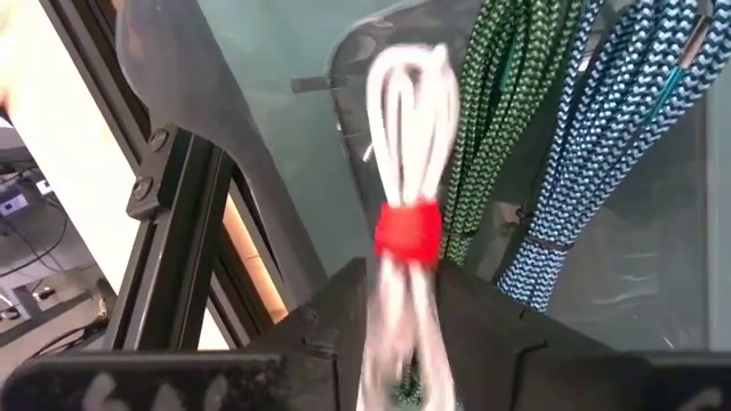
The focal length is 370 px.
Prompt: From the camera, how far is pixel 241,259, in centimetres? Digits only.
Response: 20.9

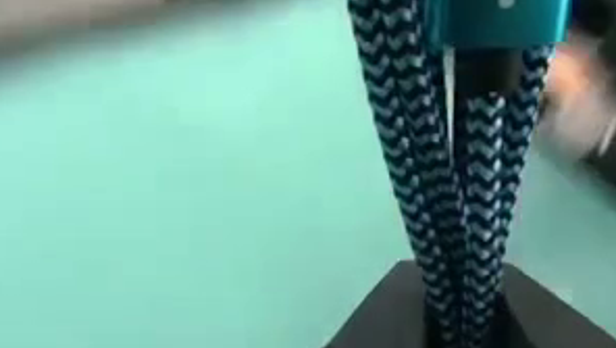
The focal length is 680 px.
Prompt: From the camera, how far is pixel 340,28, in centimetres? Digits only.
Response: 67.0

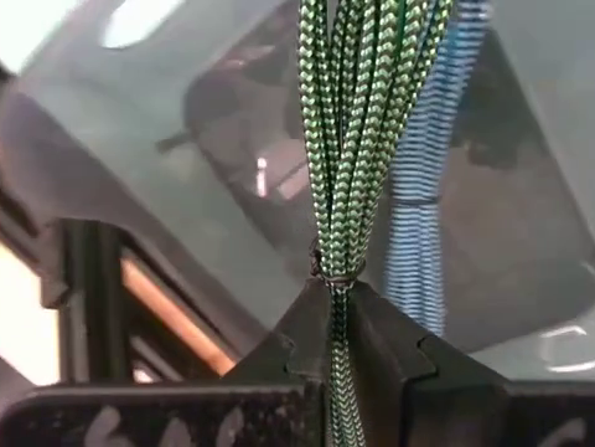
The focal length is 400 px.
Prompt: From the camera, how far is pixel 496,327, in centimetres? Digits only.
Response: 20.7

